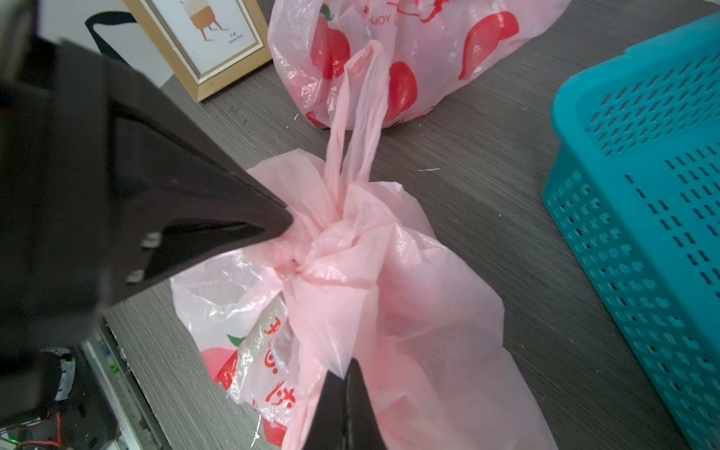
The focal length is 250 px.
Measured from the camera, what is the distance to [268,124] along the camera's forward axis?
35.0 cm

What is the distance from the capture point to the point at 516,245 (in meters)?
0.237

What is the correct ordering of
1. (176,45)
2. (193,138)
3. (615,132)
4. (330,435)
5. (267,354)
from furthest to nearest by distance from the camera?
(176,45), (615,132), (267,354), (193,138), (330,435)

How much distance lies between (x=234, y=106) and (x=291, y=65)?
0.171 meters

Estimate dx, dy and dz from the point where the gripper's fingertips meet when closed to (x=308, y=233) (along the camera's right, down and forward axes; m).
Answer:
(-0.020, -0.047, 0.029)

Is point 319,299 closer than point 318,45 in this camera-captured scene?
Yes

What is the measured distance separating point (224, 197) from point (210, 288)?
0.081m

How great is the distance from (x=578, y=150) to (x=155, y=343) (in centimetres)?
41.1

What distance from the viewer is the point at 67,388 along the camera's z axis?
27.1 centimetres

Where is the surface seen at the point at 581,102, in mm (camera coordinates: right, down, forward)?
(148, -74, 160)

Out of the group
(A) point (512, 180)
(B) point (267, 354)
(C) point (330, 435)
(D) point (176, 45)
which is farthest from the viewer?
(D) point (176, 45)

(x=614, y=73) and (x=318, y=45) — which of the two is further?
(x=318, y=45)

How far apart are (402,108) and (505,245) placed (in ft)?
0.511

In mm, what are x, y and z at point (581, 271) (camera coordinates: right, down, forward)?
(205, 37, 221)

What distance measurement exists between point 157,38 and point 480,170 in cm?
41.4

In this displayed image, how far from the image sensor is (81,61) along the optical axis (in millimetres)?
64

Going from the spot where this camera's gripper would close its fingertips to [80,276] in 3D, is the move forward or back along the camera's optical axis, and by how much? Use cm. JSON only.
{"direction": "back", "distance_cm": 4.8}

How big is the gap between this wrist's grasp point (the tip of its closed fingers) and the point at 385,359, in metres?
0.021

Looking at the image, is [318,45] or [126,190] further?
[318,45]

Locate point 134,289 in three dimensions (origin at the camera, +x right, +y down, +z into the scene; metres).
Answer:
(-0.074, 0.020, 0.088)

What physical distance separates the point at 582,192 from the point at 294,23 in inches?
10.42

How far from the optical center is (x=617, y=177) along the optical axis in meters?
0.140

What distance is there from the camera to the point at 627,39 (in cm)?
27.6

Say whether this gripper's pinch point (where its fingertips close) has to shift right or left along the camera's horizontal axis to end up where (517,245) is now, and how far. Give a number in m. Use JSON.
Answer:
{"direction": "right", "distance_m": 0.159}

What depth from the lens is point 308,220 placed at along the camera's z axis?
0.125 m

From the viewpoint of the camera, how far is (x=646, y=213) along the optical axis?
13.2 cm

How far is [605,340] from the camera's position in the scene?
0.668ft
